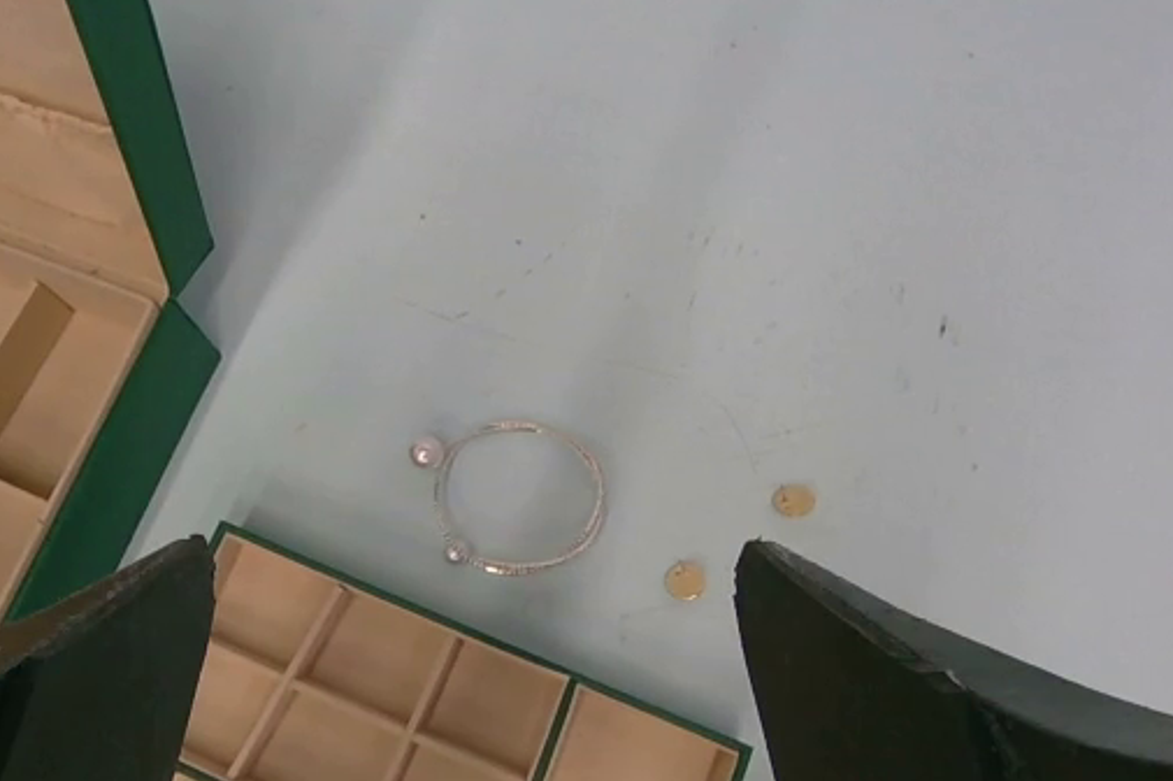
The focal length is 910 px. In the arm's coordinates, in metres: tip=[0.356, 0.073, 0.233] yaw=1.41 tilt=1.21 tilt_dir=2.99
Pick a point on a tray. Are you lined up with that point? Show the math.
Tray: pixel (423, 754)
Going straight down, the gripper lands at: (496, 676)
Gap right in the image ≈ -0.028 m
Gap up in the image ≈ -0.029 m
Image right, in the arm's axes = (cos(yaw), sin(yaw)) = (cos(1.41), sin(1.41)) = (0.160, 0.987)
Image up, in the arm's axes = (-sin(yaw), cos(yaw)) = (-0.987, 0.160)
Move = gap right × image right + gap up × image up = -0.028 × (0.160, 0.987) + (-0.029) × (-0.987, 0.160) = (0.024, -0.032) m
Target = tip + move = (0.356, 0.073) + (0.024, -0.032) = (0.380, 0.041) m
Distance to move = √(0.024² + (-0.032)²) = 0.040 m
Lined up (within 0.02 m)? 0.040 ≥ 0.02, so no
